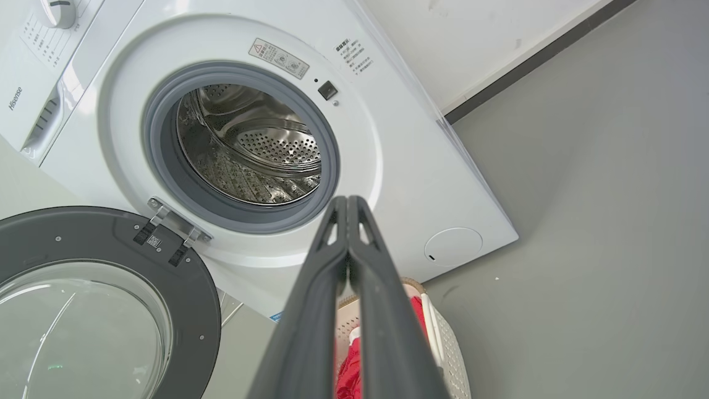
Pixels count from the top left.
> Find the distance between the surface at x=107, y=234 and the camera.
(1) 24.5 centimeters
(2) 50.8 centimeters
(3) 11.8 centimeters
2
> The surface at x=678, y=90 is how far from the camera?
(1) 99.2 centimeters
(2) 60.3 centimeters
2
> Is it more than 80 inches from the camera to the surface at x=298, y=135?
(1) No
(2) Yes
1
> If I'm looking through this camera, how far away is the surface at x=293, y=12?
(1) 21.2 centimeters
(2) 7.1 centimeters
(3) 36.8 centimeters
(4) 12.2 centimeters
3
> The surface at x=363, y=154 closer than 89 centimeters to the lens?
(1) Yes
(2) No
1
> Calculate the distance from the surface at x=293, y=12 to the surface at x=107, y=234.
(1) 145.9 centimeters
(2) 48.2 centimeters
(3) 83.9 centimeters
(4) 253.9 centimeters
2
